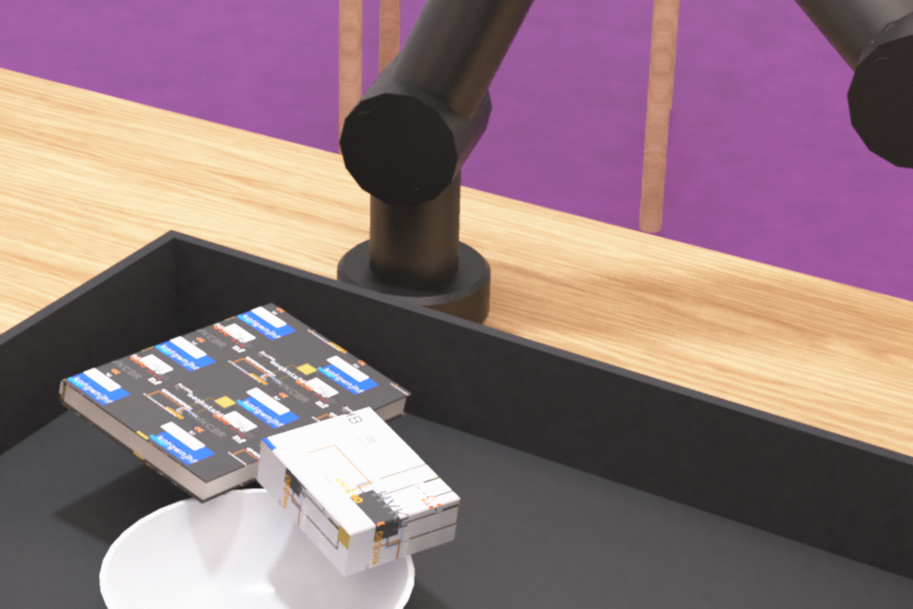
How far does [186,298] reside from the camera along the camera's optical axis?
164.2cm

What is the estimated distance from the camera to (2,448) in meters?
1.526

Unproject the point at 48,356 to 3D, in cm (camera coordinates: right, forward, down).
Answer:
(-24.4, 154.2, 3.1)

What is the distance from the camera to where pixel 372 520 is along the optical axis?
1337 mm

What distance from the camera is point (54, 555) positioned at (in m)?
1.435

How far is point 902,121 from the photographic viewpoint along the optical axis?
1.362 meters

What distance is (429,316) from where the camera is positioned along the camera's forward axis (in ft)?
5.062

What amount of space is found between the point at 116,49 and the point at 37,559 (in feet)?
7.659

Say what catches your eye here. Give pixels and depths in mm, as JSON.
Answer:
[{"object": "box", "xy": [358, 491], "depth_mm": 1355}]

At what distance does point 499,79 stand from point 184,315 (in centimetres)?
202.5

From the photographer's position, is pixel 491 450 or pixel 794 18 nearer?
pixel 491 450

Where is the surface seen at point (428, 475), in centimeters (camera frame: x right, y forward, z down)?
(-1.5, 137.5, 9.1)

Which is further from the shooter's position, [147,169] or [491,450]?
[147,169]

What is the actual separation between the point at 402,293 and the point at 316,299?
0.086 m

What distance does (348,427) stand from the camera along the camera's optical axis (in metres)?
1.401

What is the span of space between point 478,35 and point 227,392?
27.7 cm

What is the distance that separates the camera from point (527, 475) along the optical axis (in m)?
1.523

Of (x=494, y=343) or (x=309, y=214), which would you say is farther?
(x=309, y=214)
